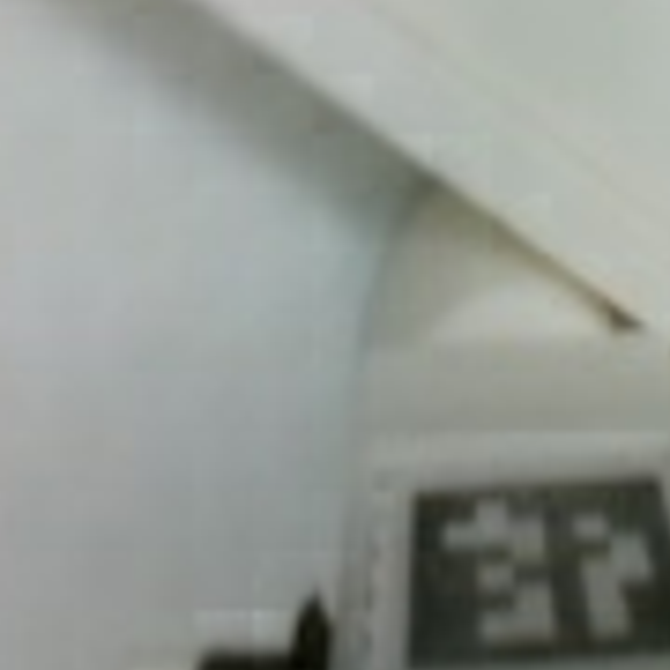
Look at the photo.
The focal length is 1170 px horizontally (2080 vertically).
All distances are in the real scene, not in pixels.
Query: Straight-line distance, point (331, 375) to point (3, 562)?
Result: ~0.045 m
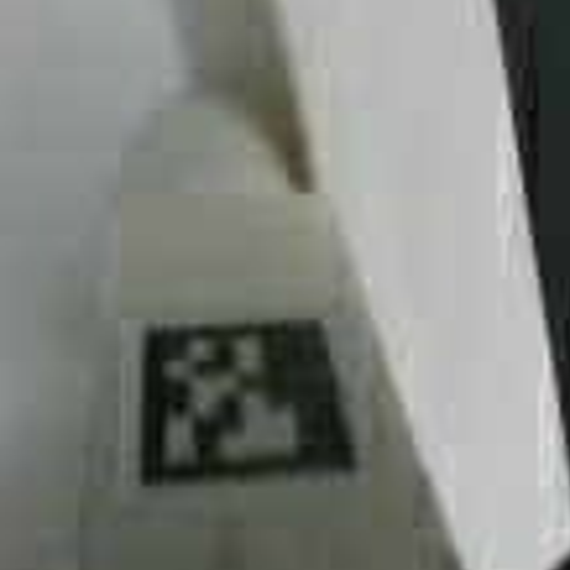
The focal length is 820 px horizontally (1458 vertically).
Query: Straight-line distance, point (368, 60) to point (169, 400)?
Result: ~0.046 m
